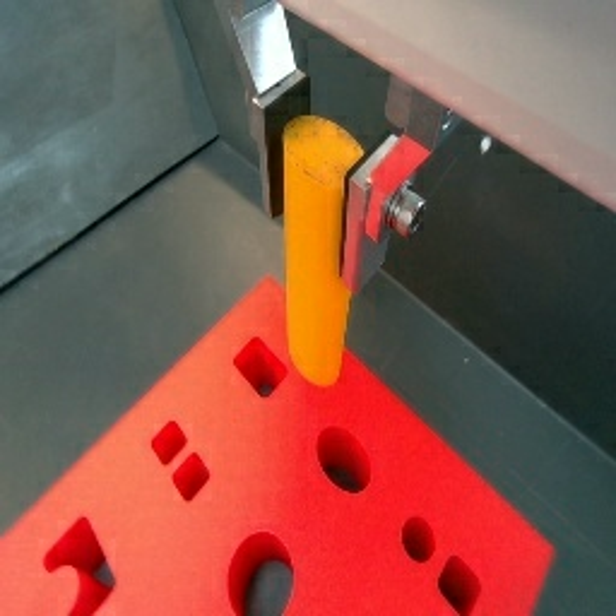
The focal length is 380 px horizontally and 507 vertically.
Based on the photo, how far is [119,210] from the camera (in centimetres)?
42.9

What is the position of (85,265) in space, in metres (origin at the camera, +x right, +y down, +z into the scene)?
(-0.225, -0.033, 0.389)

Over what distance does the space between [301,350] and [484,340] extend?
0.657ft

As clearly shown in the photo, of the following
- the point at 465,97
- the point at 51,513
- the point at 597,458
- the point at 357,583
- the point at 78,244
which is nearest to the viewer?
the point at 465,97

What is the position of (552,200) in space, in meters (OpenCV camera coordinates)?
(0.156, -0.050, 0.230)

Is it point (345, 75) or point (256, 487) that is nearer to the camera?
point (256, 487)

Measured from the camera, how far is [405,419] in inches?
9.48

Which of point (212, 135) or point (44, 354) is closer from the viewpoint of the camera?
point (44, 354)

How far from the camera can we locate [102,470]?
23.5 centimetres

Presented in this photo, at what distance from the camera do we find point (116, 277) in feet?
1.241

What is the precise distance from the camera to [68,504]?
22.5 centimetres

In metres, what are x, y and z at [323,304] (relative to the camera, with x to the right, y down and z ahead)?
(0.009, -0.001, 0.157)

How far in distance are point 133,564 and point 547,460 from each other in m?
0.283

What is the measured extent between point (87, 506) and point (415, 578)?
0.191m

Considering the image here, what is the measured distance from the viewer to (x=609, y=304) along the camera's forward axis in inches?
9.10

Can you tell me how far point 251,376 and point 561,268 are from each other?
0.223 m

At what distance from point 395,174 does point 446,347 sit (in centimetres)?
24.5

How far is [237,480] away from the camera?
0.227 m

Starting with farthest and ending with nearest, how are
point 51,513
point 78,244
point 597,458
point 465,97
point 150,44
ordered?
point 150,44 > point 78,244 > point 597,458 > point 51,513 > point 465,97

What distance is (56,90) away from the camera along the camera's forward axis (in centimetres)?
40.2

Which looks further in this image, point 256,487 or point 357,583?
point 256,487

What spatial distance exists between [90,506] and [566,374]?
328 millimetres

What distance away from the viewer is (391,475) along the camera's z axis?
224 mm
